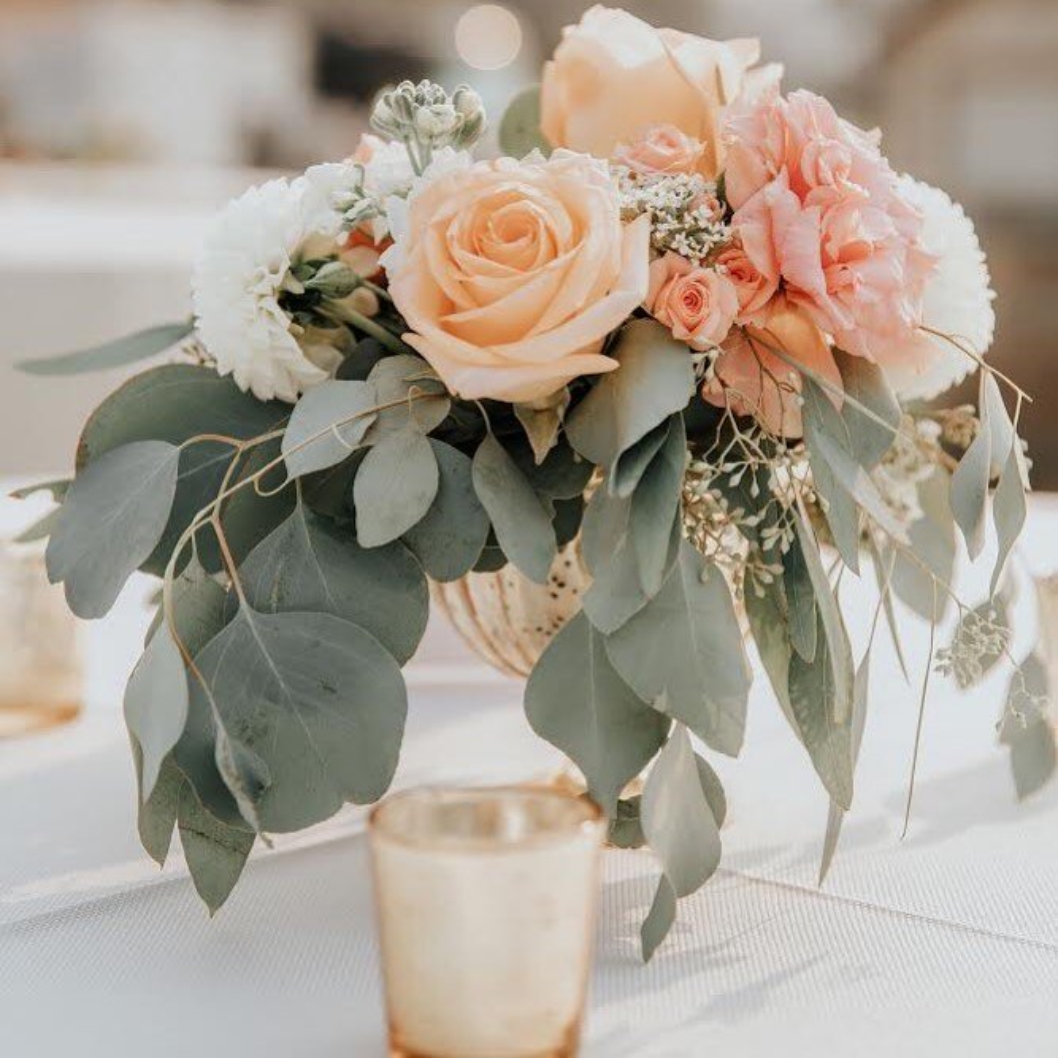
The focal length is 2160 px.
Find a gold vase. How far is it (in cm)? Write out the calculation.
Pixel: (514, 609)
Opposite edges: (456, 628), (590, 582)
Size in the image = sqrt((590 - 456)^2 + (628 - 582)^2) = 142 px
Actual size: about 5.3 cm
Distance = focal length * actual size / size in the image = 2160 * 5.3 / 142 = 80.6 cm
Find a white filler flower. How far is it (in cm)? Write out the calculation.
Pixel: (259, 284)
Opposite edges: (246, 389), (275, 180)
Size in the image = sqrt((275 - 246)^2 + (389 - 180)^2) = 211 px
Actual size: about 7.2 cm
Distance = focal length * actual size / size in the image = 2160 * 7.2 / 211 = 73.7 cm
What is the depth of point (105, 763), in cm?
87.5
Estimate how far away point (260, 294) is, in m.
0.726
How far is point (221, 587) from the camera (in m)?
0.693
